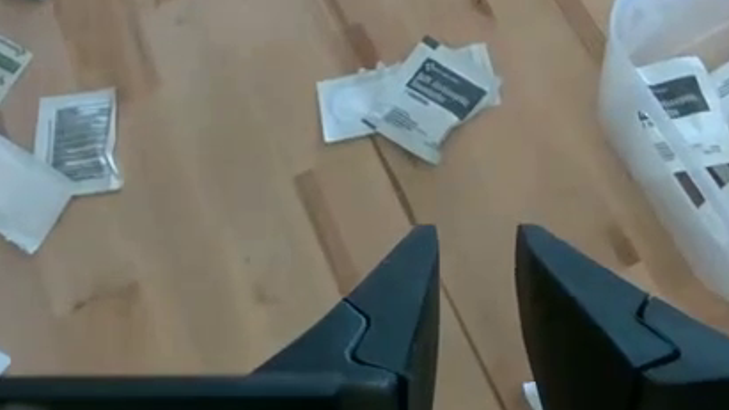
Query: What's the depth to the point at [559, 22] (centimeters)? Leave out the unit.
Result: 28.5
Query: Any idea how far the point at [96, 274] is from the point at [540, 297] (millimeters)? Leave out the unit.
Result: 265
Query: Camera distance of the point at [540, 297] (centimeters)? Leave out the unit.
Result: 8.9
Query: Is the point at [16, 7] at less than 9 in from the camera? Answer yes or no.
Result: no
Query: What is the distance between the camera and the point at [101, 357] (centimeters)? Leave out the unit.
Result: 29.2
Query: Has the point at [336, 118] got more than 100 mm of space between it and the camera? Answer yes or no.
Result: yes
